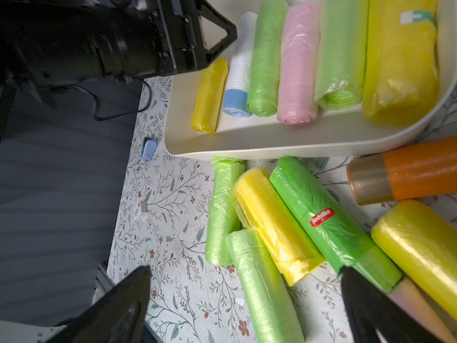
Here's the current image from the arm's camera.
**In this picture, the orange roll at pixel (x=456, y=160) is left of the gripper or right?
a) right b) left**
a

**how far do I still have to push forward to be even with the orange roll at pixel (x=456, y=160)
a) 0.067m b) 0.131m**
a

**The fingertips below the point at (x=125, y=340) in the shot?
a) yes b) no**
b

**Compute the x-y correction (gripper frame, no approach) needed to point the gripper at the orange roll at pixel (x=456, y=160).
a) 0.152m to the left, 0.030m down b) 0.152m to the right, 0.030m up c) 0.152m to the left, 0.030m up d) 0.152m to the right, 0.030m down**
b

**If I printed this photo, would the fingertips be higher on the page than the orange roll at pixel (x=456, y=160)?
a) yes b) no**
b

